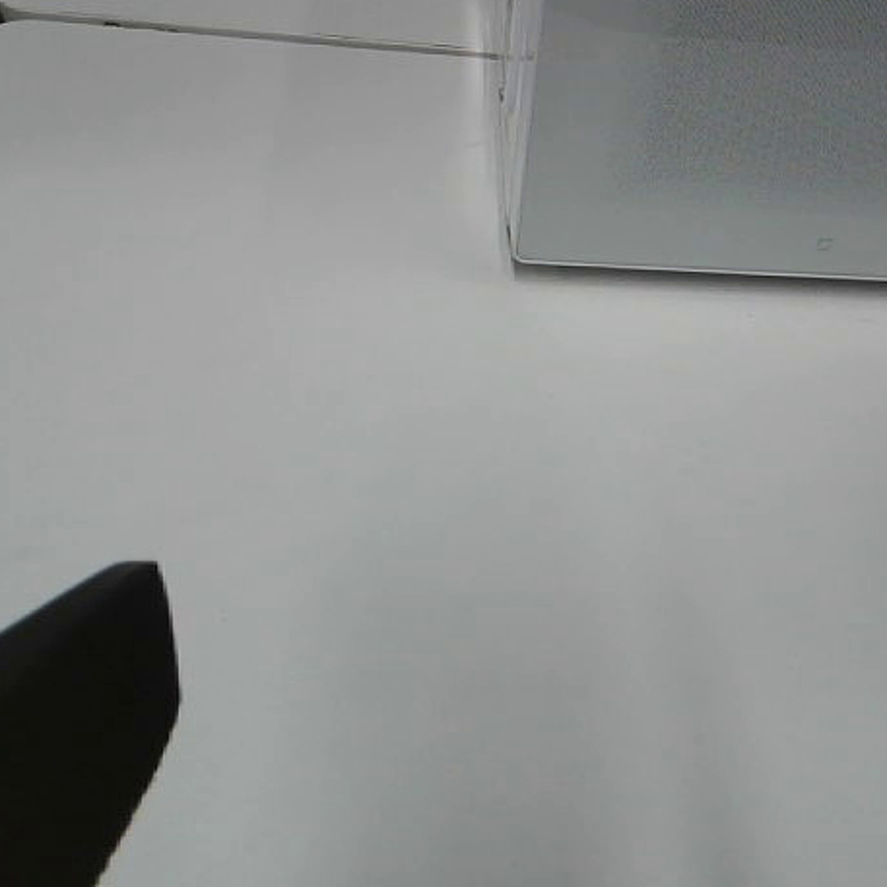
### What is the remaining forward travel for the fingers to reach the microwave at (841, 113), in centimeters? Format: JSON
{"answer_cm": 39.1}

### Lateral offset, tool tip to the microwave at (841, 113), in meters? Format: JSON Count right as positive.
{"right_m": 0.143}

